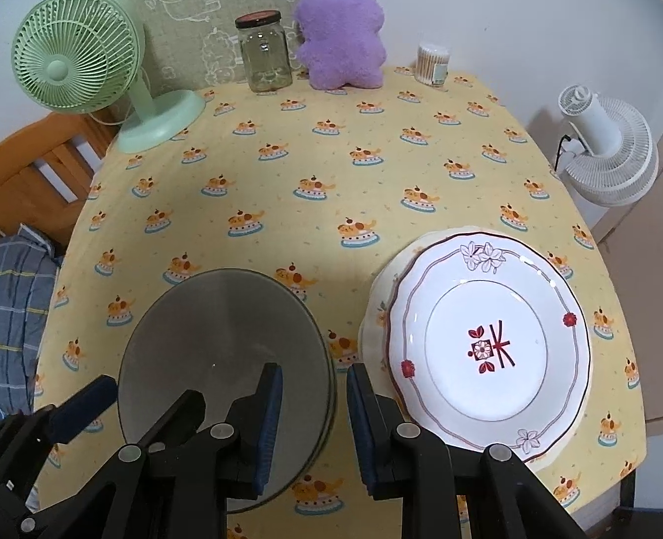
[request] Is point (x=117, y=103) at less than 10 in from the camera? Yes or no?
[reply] no
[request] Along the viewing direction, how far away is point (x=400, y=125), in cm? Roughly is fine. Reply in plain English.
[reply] The camera sees point (x=400, y=125) at a depth of 38 cm.
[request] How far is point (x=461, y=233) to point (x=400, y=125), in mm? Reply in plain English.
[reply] Measured point to point, point (x=461, y=233) and point (x=400, y=125) are 229 mm apart.
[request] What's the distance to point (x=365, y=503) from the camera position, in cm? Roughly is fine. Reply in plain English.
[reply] Point (x=365, y=503) lies at roughly 18 cm from the camera.
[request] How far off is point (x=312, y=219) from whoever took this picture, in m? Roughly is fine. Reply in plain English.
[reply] The camera sees point (x=312, y=219) at a depth of 0.31 m.
